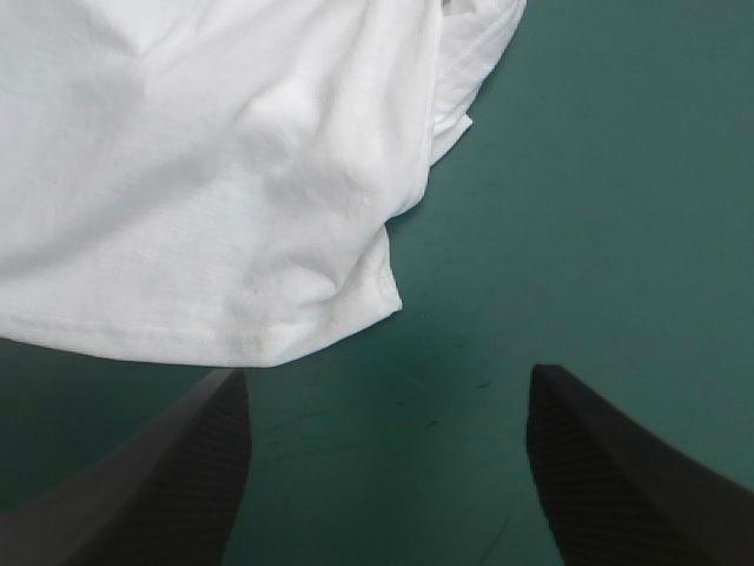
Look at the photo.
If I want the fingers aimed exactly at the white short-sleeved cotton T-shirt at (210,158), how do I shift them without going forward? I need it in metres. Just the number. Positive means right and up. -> (-0.089, 0.013)
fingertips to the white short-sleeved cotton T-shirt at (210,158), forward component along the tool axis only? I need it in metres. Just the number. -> 0.201
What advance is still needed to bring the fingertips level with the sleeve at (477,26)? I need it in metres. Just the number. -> 0.227
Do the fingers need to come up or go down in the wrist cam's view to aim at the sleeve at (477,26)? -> up
